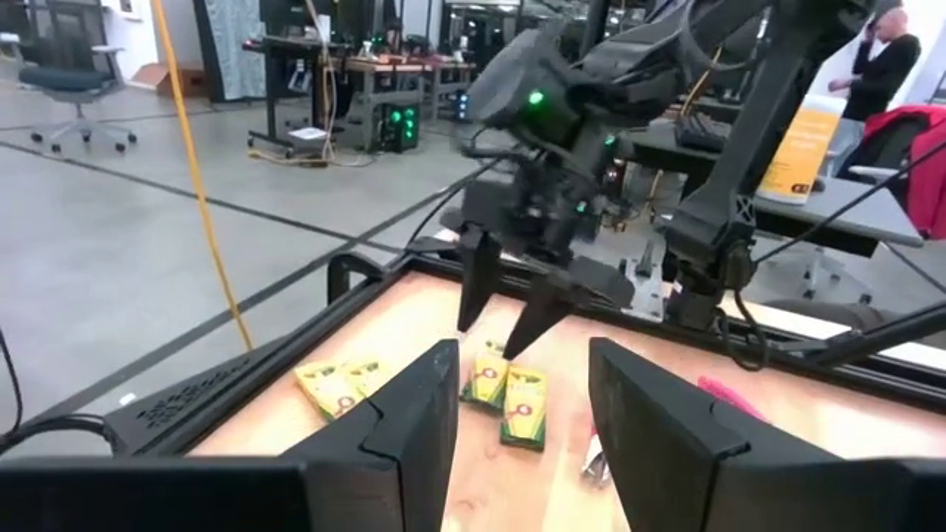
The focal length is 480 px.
By how much, and which way, is the thin yellow-and-green crayon box at (526, 382) off to the side of the gripper?

1.4 inches to the right

teleop check: sideways distance from claw to the yellow crayon pack at (333, 393)?

5.2 inches to the left

Please estimate how far the yellow crayon pack at (333, 393) lies ahead of the gripper tips along its pointing axis.

about 9.6 inches

